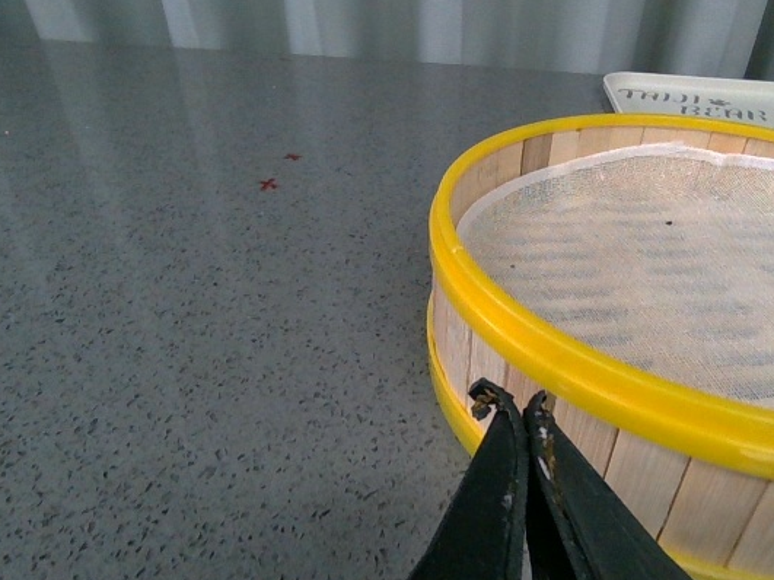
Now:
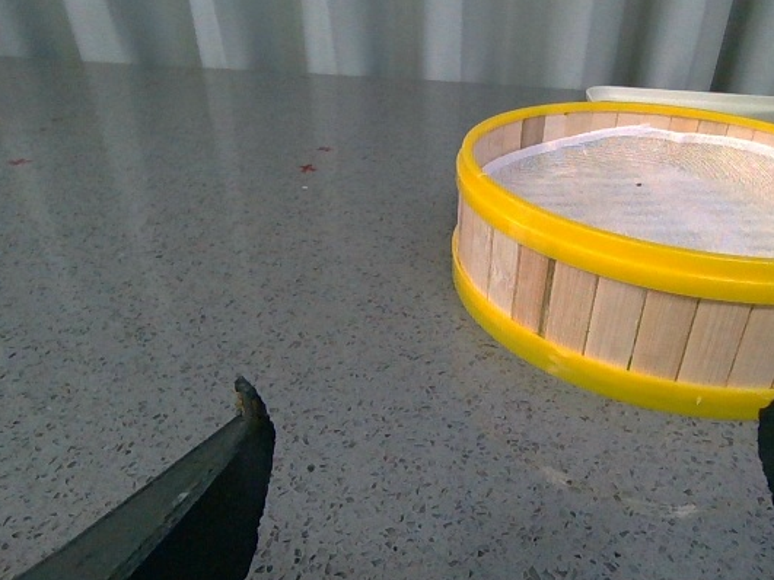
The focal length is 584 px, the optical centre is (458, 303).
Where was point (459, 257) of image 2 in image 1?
[434, 337]
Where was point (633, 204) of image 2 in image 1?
[661, 254]
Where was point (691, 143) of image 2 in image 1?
[735, 167]
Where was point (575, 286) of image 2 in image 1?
[584, 430]
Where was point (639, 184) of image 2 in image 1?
[669, 222]
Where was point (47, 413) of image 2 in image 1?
out of view
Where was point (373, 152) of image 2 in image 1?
[350, 161]
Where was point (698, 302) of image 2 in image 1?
[769, 483]
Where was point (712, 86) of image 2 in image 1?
[748, 69]
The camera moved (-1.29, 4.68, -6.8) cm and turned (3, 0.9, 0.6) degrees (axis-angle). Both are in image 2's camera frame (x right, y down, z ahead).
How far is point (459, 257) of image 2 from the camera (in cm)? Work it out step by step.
In image 1: (434, 337)
Lens distortion: small
Corrected for the turn = (434, 337) rotated by (-3, -0.9, -0.6) degrees = (425, 368)
Shift in y = 368 - 257 = 111 px
Pixels from centre = 368 - 303 = 65 px
Depth = (focal length · move down - pixels from centre · move ahead) / shift = (584 · 4.68 - 65 · (-6.8)) / 111 = (2733.12 - (-442)) / 111 = 3175.12 / 111 = 28.6 cm
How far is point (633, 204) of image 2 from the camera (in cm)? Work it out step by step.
In image 1: (661, 254)
Lens distortion: small
Corrected for the turn = (661, 254) rotated by (-3, -0.9, -0.6) degrees = (650, 283)
Shift in y = 283 - 204 = 79 px
Pixels from centre = 283 - 303 = -20 px
Depth = (focal length · move down - pixels from centre · move ahead) / shift = (584 · 4.68 - (-20) · (-6.8)) / 79 = (2733.12 - 136) / 79 = 2597.12 / 79 = 32.9 cm
